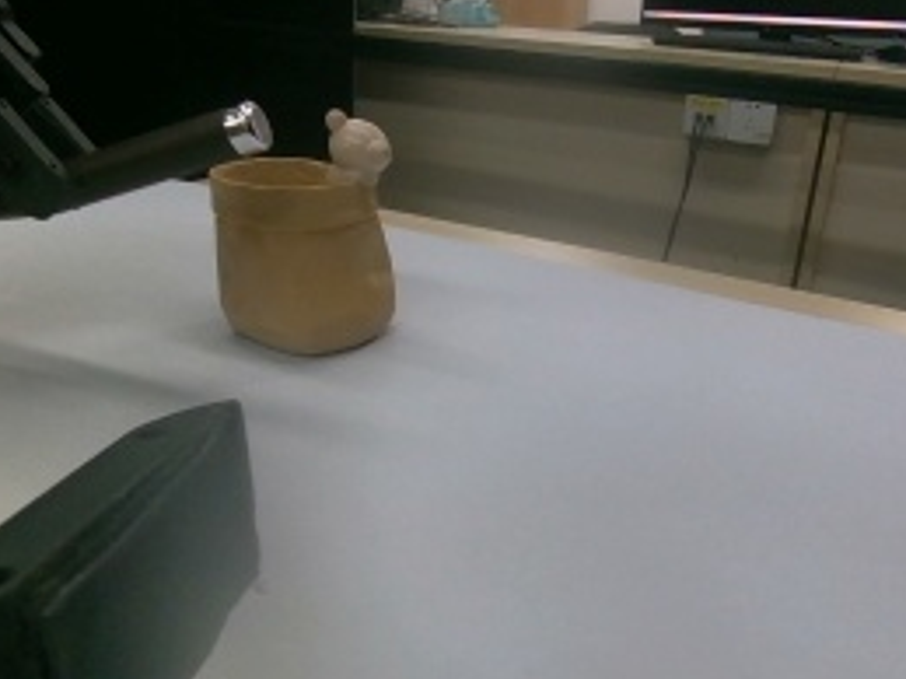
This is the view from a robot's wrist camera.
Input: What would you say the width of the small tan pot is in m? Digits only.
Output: 0.078
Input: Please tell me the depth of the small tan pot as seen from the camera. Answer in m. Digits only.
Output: 0.339
